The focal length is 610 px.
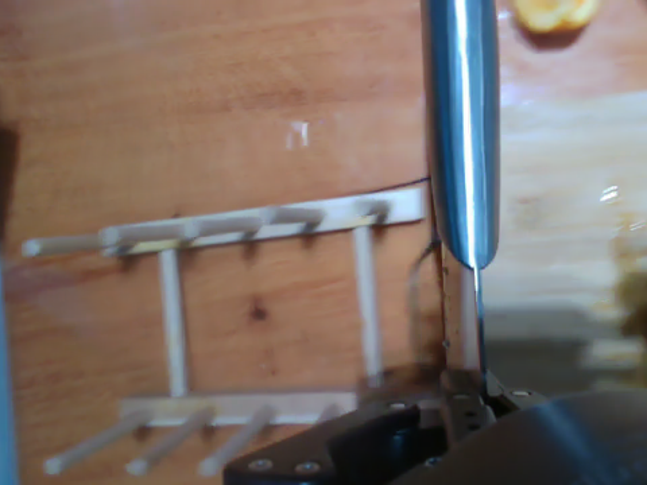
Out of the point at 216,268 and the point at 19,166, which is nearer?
the point at 216,268

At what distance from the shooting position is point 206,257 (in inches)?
16.56

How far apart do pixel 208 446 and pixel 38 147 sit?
0.241 m

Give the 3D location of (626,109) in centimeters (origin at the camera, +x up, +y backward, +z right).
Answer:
(7.6, -33.8, 17.2)

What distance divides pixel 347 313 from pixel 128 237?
146 millimetres

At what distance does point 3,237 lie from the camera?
45.6 centimetres

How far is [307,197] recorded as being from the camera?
1.322 ft

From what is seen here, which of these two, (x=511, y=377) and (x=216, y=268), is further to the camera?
(x=216, y=268)

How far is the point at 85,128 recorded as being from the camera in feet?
1.438

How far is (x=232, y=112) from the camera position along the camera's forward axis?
0.413 m

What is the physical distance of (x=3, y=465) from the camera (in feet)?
1.510

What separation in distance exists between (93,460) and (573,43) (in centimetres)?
42.3

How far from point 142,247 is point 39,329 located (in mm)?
100

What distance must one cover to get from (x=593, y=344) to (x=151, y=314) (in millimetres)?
288

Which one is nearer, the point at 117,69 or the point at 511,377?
the point at 511,377

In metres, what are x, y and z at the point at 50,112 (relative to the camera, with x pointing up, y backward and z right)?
(0.091, -0.444, -0.191)

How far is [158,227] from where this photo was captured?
1.123 ft

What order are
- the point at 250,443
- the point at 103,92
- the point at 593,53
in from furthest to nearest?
the point at 103,92, the point at 250,443, the point at 593,53

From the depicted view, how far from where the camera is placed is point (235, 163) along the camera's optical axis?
0.414m

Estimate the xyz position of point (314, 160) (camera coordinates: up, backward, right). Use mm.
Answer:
(54, -401, -6)

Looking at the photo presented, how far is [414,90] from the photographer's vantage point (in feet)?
1.259

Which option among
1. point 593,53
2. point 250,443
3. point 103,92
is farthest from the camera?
point 103,92

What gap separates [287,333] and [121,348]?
120 millimetres
